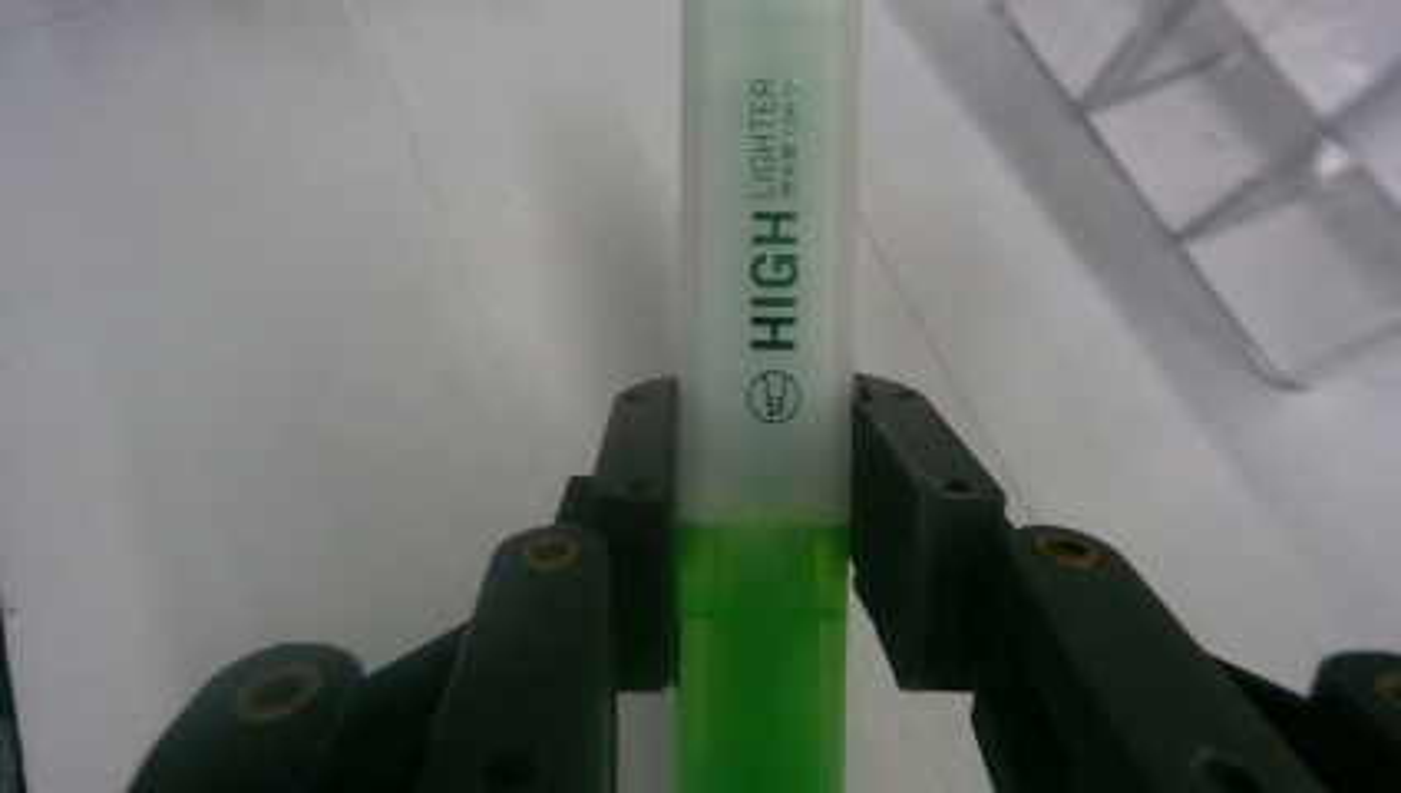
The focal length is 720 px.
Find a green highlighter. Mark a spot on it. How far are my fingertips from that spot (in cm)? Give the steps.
Where the fingertips would meet: pixel (756, 437), depth ≈ 11.2 cm
Green highlighter: pixel (764, 47), depth ≈ 8.1 cm
Ahead = object depth - fingertip depth = 8.1 - 11.2 = -3.1 cm
Right of the fingertips ≈ -0.1 cm
Down from the fingertips ≈ -4.6 cm
Total distance = √(ahead² + right² + down²) = √((-3.1)² + (-0.1)² + (-4.6)²) = 5.5 cm
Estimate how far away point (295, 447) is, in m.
0.153
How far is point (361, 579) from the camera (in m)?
0.145
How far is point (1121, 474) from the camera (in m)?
0.154
